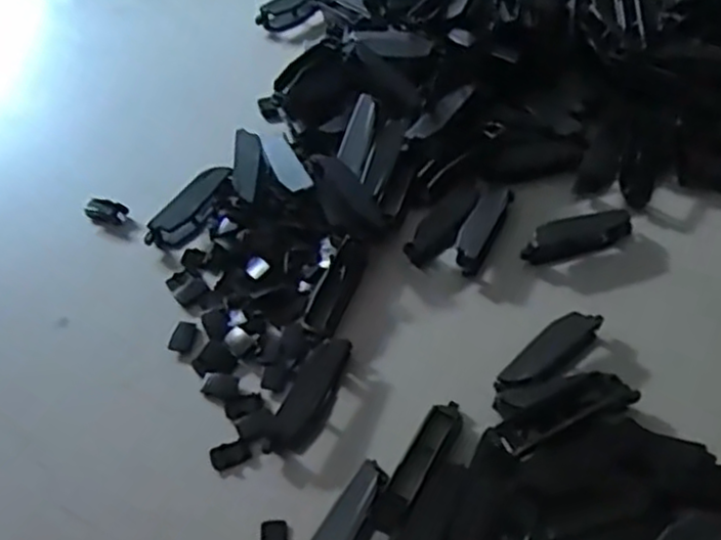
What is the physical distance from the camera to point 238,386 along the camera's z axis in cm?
41.9

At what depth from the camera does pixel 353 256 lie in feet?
1.526

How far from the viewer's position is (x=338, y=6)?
0.617 meters

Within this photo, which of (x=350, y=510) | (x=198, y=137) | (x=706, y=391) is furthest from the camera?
(x=198, y=137)

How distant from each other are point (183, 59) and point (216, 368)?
1.399 feet

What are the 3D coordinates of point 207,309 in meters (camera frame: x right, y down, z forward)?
(-0.092, 0.024, 0.452)

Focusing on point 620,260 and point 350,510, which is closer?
point 350,510

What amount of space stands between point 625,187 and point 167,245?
0.988 ft

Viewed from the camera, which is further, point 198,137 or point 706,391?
point 198,137

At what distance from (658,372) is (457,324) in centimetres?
11.5

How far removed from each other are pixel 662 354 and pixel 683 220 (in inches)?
4.23

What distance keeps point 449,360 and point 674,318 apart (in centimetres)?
13.7

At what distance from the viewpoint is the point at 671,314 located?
442mm

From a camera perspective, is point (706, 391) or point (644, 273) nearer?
point (706, 391)

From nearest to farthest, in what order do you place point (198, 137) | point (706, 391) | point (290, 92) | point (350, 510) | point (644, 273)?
point (350, 510)
point (706, 391)
point (644, 273)
point (290, 92)
point (198, 137)

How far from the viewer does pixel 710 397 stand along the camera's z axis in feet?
1.345

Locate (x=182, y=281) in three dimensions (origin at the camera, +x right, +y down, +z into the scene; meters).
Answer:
(-0.110, 0.007, 0.466)

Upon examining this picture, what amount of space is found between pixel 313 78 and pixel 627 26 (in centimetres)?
23.5

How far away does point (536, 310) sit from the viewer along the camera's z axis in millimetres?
447

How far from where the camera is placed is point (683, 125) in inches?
20.03

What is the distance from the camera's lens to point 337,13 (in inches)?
24.16

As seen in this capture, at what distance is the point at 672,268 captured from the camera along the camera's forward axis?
1.520 feet

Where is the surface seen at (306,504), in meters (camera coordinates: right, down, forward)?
(-0.027, 0.119, 0.381)
